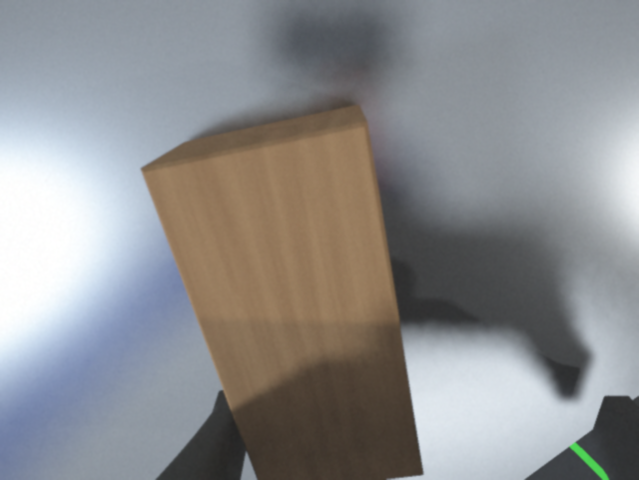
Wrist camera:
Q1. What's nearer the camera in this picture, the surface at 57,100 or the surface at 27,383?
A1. the surface at 57,100

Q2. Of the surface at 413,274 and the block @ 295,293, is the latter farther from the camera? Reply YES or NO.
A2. NO

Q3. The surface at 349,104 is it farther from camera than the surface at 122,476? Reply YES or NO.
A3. NO

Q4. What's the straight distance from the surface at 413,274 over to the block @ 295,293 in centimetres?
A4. 4.2 cm

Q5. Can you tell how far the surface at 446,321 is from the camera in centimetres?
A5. 12.2 cm

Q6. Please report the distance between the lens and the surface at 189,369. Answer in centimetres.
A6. 13.1 cm

